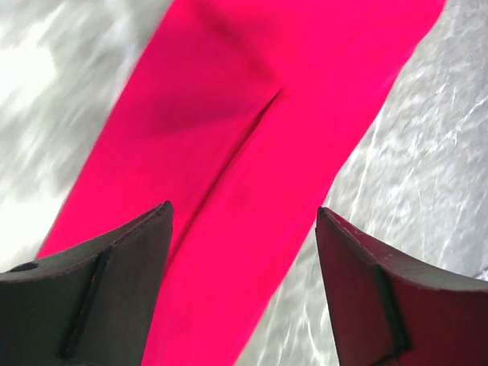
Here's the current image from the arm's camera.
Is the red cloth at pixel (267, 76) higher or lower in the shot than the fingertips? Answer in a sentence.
The red cloth at pixel (267, 76) is higher in the shot.

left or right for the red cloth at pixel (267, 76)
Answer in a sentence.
I'd say right.

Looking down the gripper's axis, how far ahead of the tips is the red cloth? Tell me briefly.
Something like 14.1 cm.

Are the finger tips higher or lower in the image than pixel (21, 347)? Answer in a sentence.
In the image, the finger tips appear higher than pixel (21, 347).

